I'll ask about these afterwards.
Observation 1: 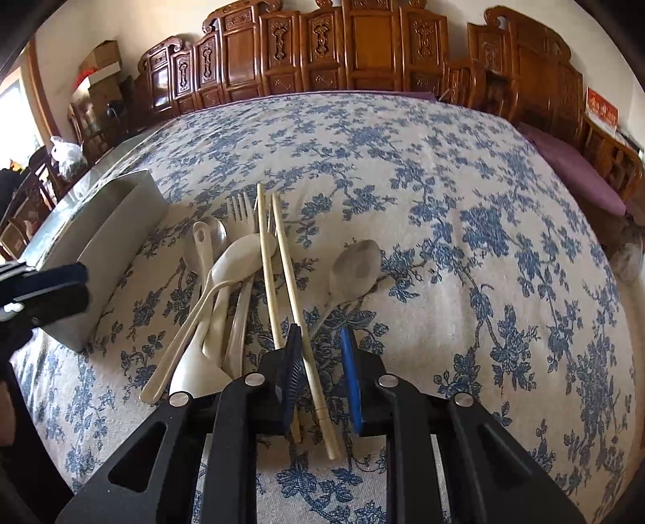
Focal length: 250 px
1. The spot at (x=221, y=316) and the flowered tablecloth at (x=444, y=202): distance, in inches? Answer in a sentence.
The straight-line distance between the spot at (x=221, y=316) and the flowered tablecloth at (x=444, y=202) is 8.2 inches.
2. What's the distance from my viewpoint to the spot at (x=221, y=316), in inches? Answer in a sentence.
The spot at (x=221, y=316) has a depth from the camera of 5.7 inches.
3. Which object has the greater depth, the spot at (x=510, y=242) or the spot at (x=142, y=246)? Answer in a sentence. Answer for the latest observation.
Seen from the camera, of the spot at (x=510, y=242) and the spot at (x=142, y=246) the further one is the spot at (x=142, y=246).
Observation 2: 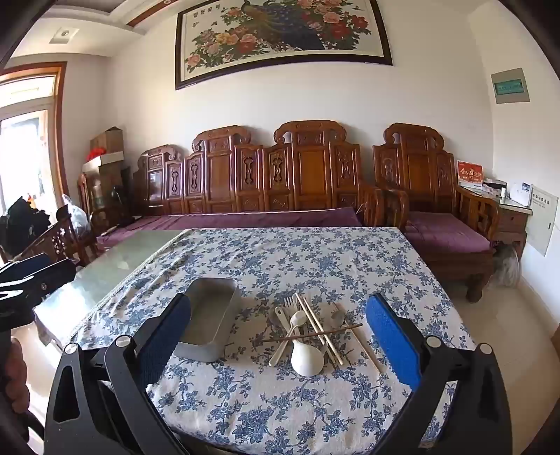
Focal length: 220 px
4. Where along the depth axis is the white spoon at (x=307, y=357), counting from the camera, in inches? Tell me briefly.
The depth of the white spoon at (x=307, y=357) is 12.5 inches.
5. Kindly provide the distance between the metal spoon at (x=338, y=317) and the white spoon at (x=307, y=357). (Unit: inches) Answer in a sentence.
From the metal spoon at (x=338, y=317) to the white spoon at (x=307, y=357) it is 4.9 inches.
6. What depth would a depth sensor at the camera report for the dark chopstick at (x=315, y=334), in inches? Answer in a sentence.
The distance between the lens and the dark chopstick at (x=315, y=334) is 14.6 inches.
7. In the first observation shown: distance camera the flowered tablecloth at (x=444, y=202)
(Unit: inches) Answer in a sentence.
From the look of it, the flowered tablecloth at (x=444, y=202) is 8.0 inches from the camera.
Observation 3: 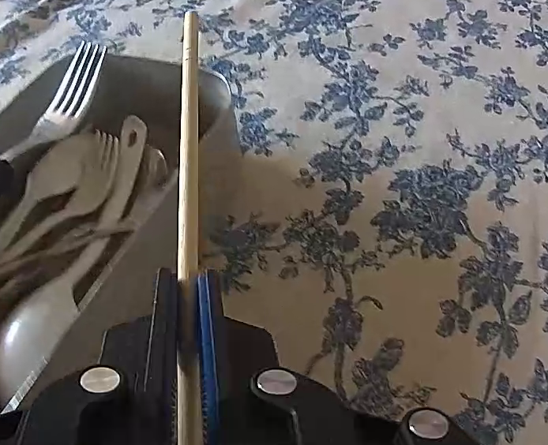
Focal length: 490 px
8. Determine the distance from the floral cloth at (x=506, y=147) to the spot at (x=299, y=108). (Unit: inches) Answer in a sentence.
Taking depth into account, the floral cloth at (x=506, y=147) and the spot at (x=299, y=108) are 5.2 inches apart.
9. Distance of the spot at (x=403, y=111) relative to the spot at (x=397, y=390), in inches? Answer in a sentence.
Taking depth into account, the spot at (x=397, y=390) and the spot at (x=403, y=111) are 6.8 inches apart.
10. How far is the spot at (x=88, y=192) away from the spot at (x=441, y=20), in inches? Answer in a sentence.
The segment joining the spot at (x=88, y=192) and the spot at (x=441, y=20) has a length of 11.9 inches.
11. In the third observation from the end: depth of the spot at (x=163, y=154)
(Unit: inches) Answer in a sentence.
Along the camera's viewing axis, the spot at (x=163, y=154) is 15.3 inches out.
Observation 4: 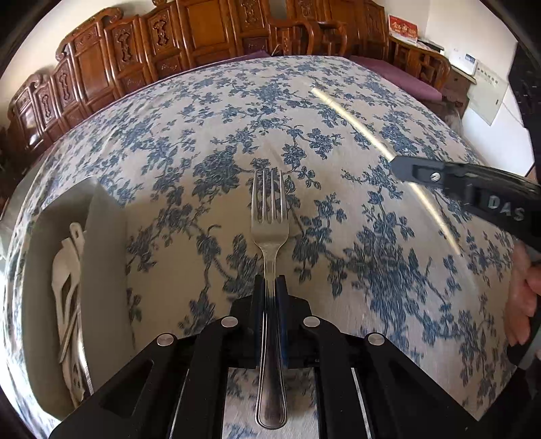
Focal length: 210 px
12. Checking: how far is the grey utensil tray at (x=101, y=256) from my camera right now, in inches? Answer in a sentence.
From the lens, the grey utensil tray at (x=101, y=256) is about 4.5 inches away.
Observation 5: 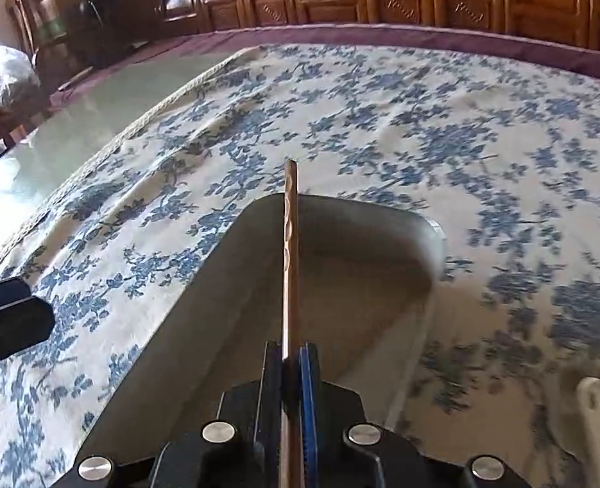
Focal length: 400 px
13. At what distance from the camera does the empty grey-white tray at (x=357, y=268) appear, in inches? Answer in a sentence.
The empty grey-white tray at (x=357, y=268) lies at roughly 10.1 inches from the camera.
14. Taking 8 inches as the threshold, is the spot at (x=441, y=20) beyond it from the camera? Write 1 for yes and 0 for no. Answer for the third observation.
1
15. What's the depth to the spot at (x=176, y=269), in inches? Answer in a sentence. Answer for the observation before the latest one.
In camera coordinates, the spot at (x=176, y=269) has a depth of 5.7 inches.
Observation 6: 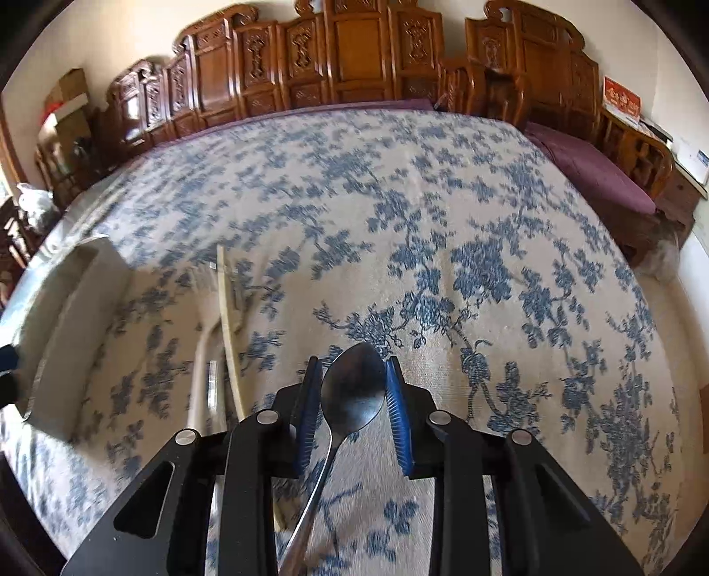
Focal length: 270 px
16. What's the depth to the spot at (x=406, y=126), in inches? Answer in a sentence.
The camera sees the spot at (x=406, y=126) at a depth of 15.3 inches.
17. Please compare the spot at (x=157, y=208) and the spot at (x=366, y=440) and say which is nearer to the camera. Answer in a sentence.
Between the spot at (x=157, y=208) and the spot at (x=366, y=440), the one closer to the camera is the spot at (x=366, y=440).
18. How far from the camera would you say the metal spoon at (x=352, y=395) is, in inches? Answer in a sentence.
The camera depth at the metal spoon at (x=352, y=395) is 4.5 inches.
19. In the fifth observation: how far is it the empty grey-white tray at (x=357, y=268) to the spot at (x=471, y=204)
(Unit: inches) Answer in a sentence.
The 3D distance between the empty grey-white tray at (x=357, y=268) and the spot at (x=471, y=204) comes to 4.4 inches.
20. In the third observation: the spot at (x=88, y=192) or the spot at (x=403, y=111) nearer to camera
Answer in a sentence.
Between the spot at (x=88, y=192) and the spot at (x=403, y=111), the one closer to the camera is the spot at (x=88, y=192).
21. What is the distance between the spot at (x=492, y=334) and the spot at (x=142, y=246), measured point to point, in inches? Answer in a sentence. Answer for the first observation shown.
The distance of the spot at (x=492, y=334) from the spot at (x=142, y=246) is about 12.6 inches.
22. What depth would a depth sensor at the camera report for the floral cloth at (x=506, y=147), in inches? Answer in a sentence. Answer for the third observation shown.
From the look of it, the floral cloth at (x=506, y=147) is 10.6 inches from the camera.
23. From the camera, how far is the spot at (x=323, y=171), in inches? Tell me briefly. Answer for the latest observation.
The camera depth at the spot at (x=323, y=171) is 11.7 inches.
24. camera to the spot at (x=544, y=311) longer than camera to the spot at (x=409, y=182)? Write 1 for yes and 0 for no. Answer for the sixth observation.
0
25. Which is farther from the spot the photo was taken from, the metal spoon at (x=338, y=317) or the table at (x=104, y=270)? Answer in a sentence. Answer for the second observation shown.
Comparing the metal spoon at (x=338, y=317) with the table at (x=104, y=270), the object at greater depth is the table.
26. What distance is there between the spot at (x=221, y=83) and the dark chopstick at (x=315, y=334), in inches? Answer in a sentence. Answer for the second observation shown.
The estimated distance from the dark chopstick at (x=315, y=334) to the spot at (x=221, y=83) is 72.4 inches.
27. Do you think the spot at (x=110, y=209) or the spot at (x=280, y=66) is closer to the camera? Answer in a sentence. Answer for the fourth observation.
Measured from the camera, the closer of the spot at (x=110, y=209) and the spot at (x=280, y=66) is the spot at (x=110, y=209).
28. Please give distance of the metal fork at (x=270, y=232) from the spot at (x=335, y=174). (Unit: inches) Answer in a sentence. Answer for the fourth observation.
Taking depth into account, the metal fork at (x=270, y=232) and the spot at (x=335, y=174) are 3.5 inches apart.
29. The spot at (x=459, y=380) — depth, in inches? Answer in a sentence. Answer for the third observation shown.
The spot at (x=459, y=380) lies at roughly 7.5 inches from the camera.
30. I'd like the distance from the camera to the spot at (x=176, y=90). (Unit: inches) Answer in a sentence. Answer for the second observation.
The spot at (x=176, y=90) appears at a camera distance of 57.3 inches.
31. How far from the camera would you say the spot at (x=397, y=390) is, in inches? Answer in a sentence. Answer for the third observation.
The distance from the camera to the spot at (x=397, y=390) is 7.5 inches.
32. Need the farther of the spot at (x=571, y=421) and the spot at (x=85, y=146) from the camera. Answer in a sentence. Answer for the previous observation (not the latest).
Of the spot at (x=571, y=421) and the spot at (x=85, y=146), the more remote from the camera is the spot at (x=85, y=146).
